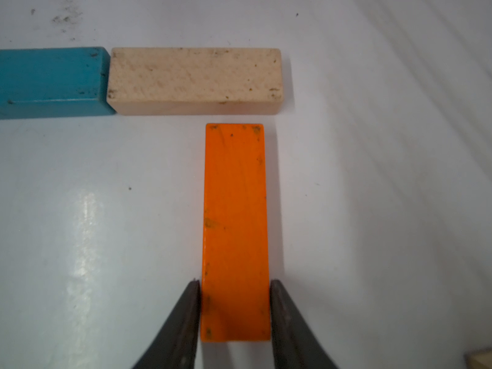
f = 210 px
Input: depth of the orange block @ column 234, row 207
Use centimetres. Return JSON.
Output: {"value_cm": 9.3}
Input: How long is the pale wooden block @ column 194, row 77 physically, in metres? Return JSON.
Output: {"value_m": 0.088}
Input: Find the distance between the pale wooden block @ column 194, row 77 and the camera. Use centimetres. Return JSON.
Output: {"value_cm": 10.5}
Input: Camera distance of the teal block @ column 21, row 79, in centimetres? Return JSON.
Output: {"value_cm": 10.1}
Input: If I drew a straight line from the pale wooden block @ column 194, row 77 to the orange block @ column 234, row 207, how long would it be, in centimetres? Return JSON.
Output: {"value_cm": 6.5}
